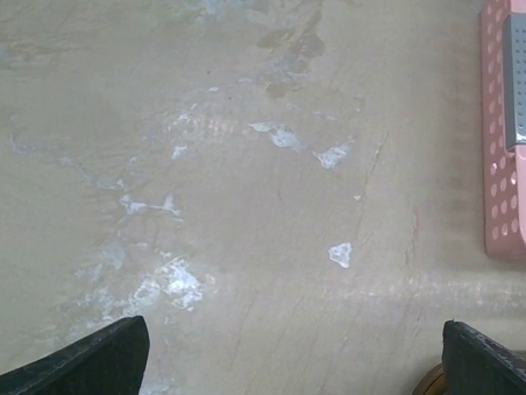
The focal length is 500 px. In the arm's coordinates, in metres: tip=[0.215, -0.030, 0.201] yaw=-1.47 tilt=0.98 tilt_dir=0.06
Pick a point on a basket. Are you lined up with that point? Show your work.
Basket: at (517, 196)
Spot straight below the gripper: (288, 321)
Error right in the image ≈ 0.127 m
Error up in the image ≈ 0.071 m
Image right, in the arm's axes = (cos(yaw), sin(yaw)) = (cos(-1.47), sin(-1.47)) = (0.101, -0.995)
Image up, in the arm's axes = (-sin(yaw), cos(yaw)) = (0.995, 0.101)
Move = error right × image right + error up × image up = 0.127 × (0.101, -0.995) + 0.071 × (0.995, 0.101) = (0.083, -0.119) m
Goal = tip + move = (0.215, -0.030) + (0.083, -0.119) = (0.298, -0.149) m
Distance to move = √(0.083² + (-0.119)²) = 0.145 m
Lined up (within 0.02 m)? 0.145 ≥ 0.02, so no
